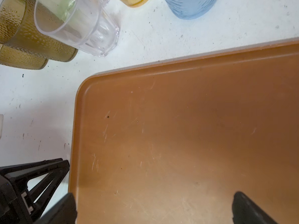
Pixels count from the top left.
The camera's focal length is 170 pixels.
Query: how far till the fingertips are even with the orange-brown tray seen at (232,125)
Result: 9.2 centimetres
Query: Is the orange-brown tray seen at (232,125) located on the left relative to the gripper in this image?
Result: No
